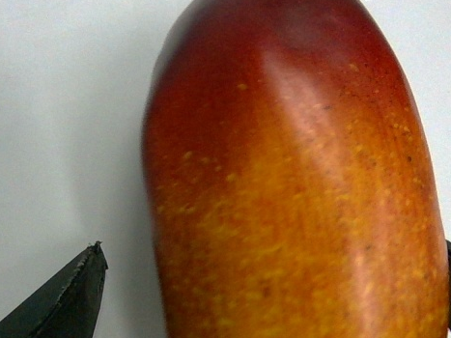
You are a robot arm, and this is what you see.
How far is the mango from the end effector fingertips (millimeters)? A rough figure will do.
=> 42 mm
